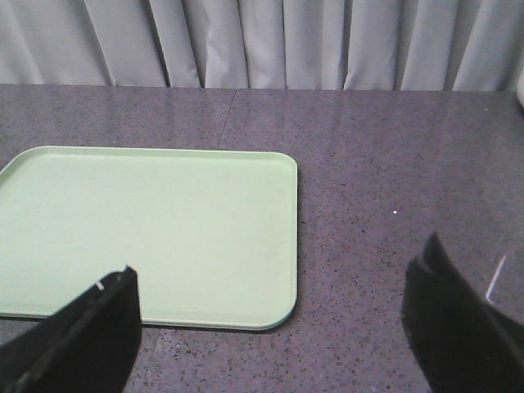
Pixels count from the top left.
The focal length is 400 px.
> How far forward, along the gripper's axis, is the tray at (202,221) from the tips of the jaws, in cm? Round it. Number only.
31
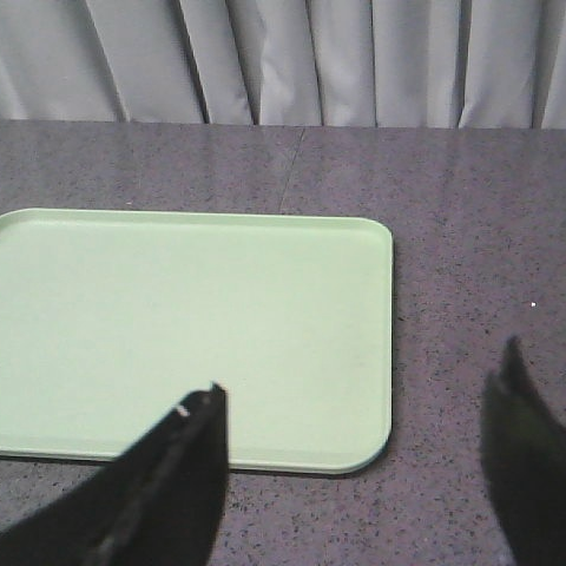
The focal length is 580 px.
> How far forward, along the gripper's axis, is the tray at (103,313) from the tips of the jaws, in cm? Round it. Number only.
31
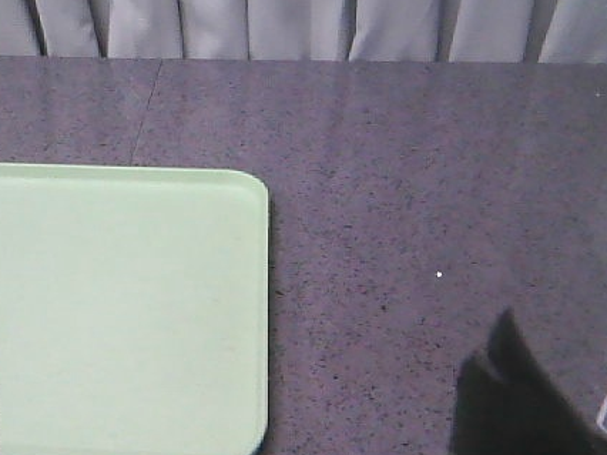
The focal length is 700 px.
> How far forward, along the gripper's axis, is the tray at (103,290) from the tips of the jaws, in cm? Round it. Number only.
30
